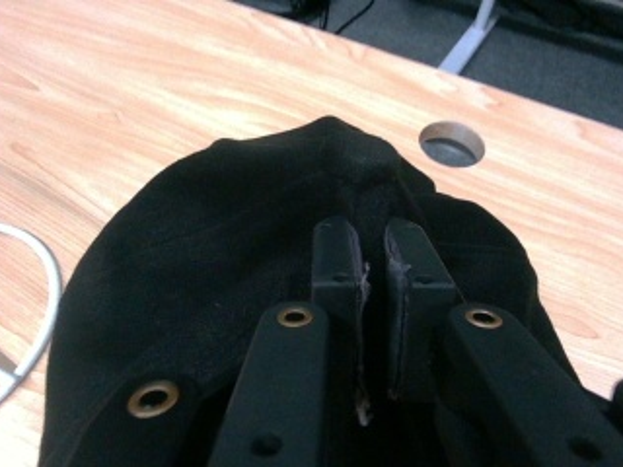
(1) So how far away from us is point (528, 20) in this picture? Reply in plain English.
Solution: The depth of point (528, 20) is 4.9 feet.
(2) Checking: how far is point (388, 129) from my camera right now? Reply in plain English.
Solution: Point (388, 129) is at a depth of 1.1 feet.
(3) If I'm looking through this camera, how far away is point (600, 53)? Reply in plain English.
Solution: Point (600, 53) is at a depth of 4.5 feet.
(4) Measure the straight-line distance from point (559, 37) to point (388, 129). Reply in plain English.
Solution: The Euclidean distance from point (559, 37) to point (388, 129) measures 4.9 feet.
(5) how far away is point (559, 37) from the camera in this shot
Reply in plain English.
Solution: Seen from the camera, point (559, 37) lies at a depth of 4.7 feet.
